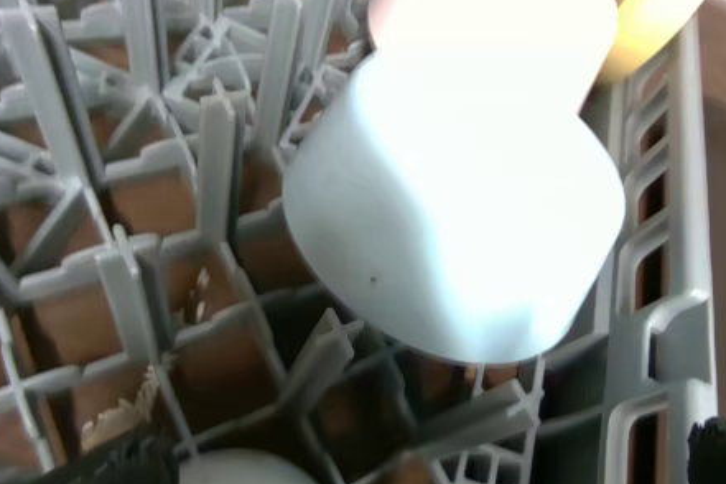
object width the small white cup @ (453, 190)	10.3 centimetres
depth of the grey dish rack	22.0 centimetres
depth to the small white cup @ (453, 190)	14.2 centimetres
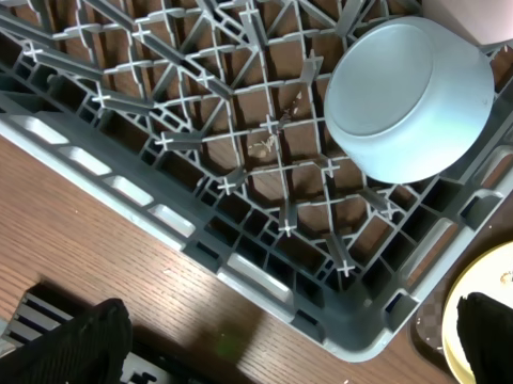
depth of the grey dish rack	31.2 centimetres
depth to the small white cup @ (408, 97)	21.6 centimetres
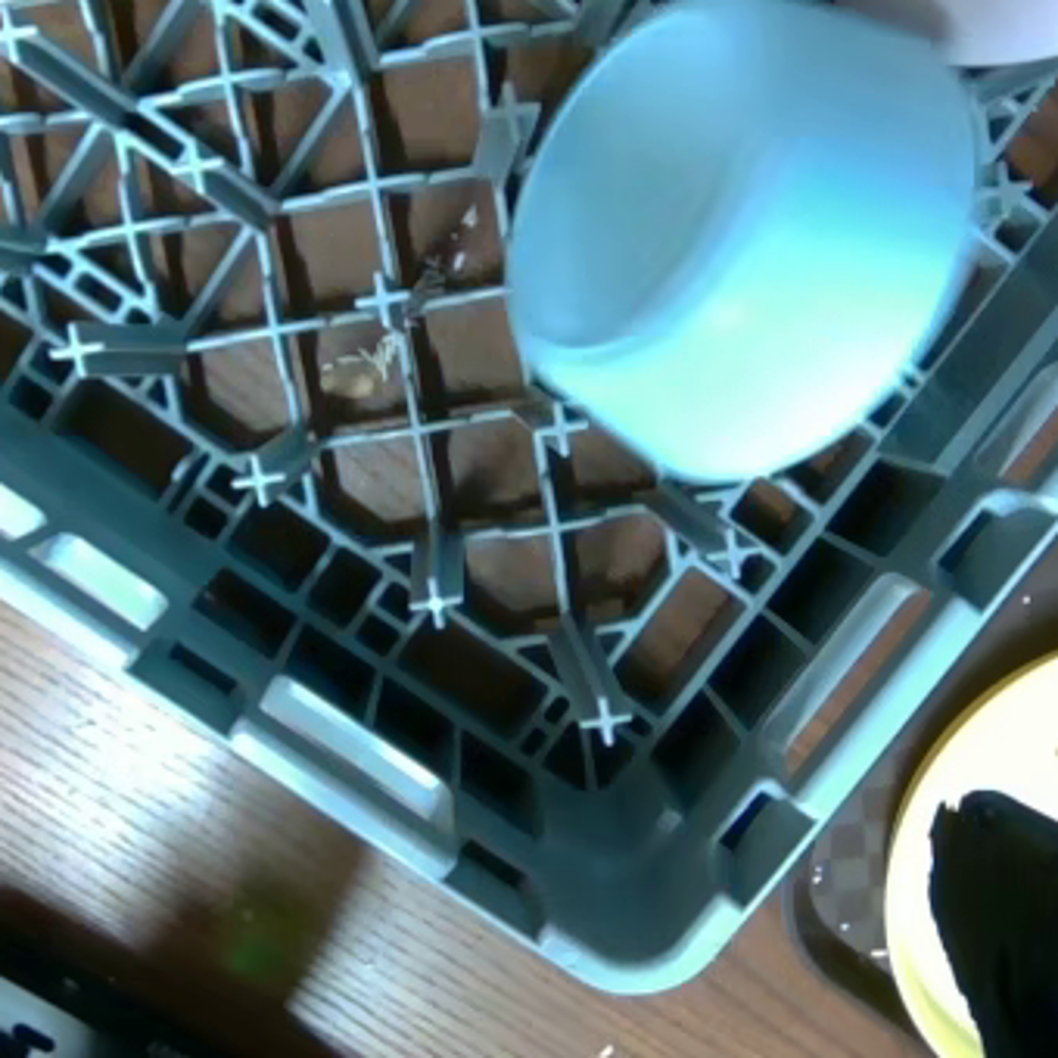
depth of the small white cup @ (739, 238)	22.1 centimetres
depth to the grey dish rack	33.9 centimetres
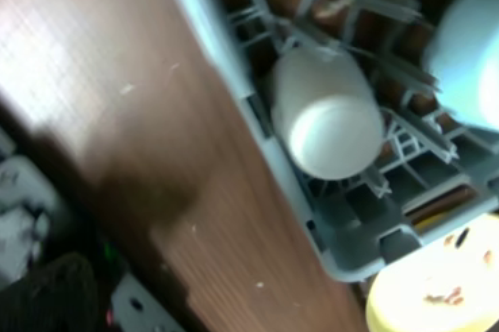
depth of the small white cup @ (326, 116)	25.6 centimetres
